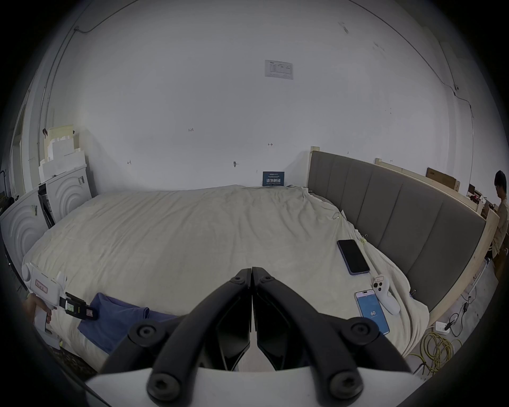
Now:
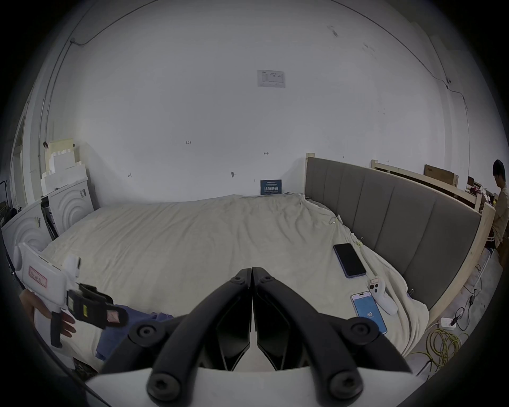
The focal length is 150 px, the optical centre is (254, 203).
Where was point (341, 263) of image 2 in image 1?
[345, 260]
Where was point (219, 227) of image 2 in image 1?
[220, 217]
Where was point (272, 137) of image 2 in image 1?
[277, 128]
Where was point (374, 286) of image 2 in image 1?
[378, 284]
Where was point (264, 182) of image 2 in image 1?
[267, 174]
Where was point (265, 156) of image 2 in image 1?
[269, 147]
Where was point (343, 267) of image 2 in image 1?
[347, 264]
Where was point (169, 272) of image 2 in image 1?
[166, 262]
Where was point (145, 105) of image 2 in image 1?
[148, 91]
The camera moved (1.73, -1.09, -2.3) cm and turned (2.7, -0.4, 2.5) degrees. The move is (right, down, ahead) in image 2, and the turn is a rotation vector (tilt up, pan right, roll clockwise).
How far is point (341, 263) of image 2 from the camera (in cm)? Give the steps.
Same point in image 1: (345, 260)
Lens distortion: too large to triangulate
Depth by eye ≈ 43.4 cm
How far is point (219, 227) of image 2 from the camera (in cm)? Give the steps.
Same point in image 1: (220, 217)
Lens distortion: small
With the camera's turn undone = (220, 217) rotated by (-2.7, 0.4, -2.5) degrees = (222, 226)
Parallax in x = 222 − 219 = 3 px, too small to triangulate
Depth by eye ≈ 71.3 cm
